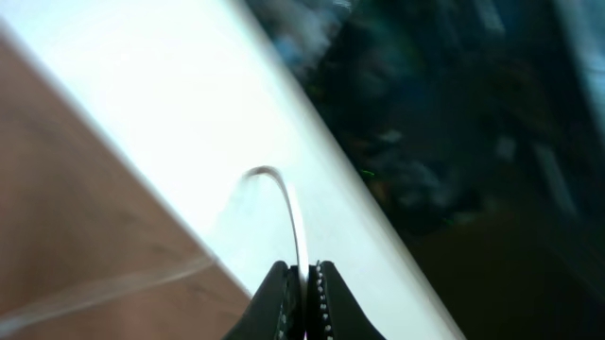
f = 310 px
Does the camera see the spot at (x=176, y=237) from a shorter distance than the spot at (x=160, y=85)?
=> no
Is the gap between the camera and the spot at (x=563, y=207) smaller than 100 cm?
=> yes
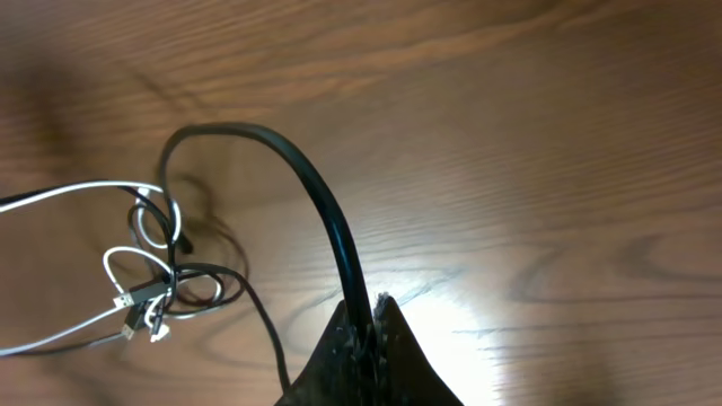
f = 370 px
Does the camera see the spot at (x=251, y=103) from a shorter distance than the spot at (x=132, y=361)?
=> yes
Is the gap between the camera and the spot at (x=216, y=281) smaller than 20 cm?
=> no
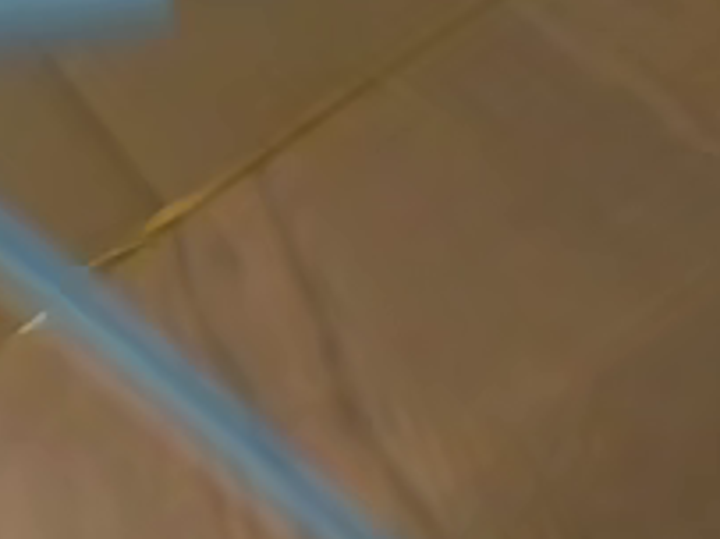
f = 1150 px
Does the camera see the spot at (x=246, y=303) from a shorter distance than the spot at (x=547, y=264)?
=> no
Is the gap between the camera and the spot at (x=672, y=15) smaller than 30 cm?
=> no
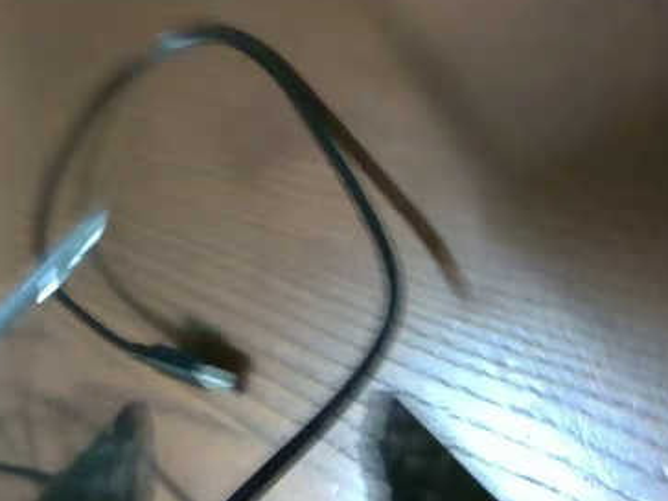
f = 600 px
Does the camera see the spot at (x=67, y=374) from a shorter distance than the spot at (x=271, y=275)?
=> no
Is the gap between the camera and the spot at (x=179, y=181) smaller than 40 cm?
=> yes
